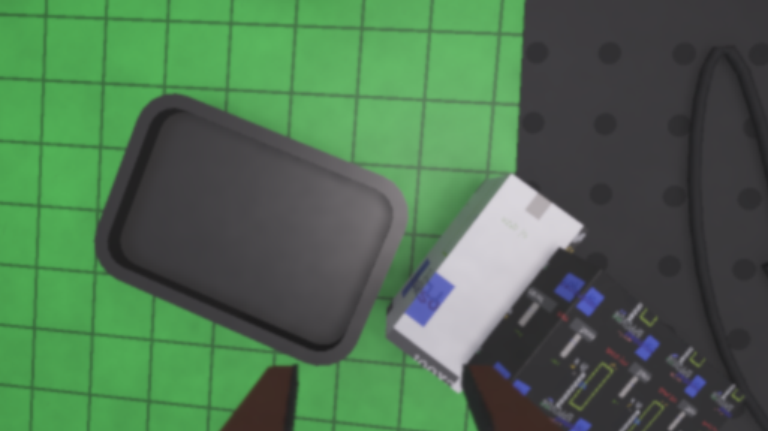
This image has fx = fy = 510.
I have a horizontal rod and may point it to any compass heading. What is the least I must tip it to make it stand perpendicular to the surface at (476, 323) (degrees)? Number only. 90
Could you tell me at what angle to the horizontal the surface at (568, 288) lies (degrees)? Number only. 61
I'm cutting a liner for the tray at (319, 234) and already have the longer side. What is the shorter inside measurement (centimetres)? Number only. 10.2
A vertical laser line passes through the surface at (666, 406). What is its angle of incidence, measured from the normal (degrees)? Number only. 29
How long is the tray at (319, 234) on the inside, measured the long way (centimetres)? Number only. 15.6
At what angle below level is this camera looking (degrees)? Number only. 88
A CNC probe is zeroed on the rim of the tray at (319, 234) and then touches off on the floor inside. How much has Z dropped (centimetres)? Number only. 1.5
